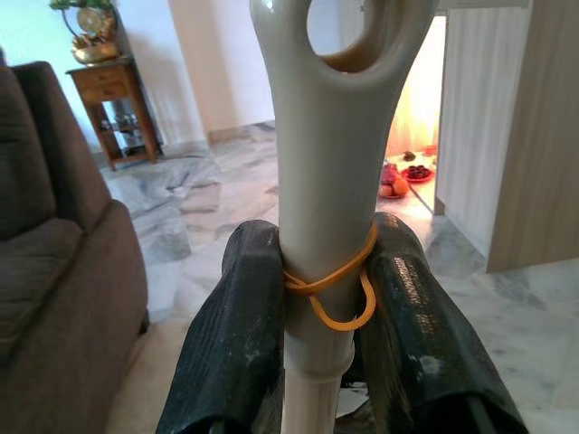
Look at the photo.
Which object lies further away from the lens, the surface at (559, 375) or the surface at (483, 235)?
the surface at (483, 235)
What's the z-distance of the surface at (510, 323) from the camera? In inches, please.
40.1 inches
ok so the surface at (326, 170) and the surface at (543, 104), which one is further away from the camera in this shot
the surface at (543, 104)
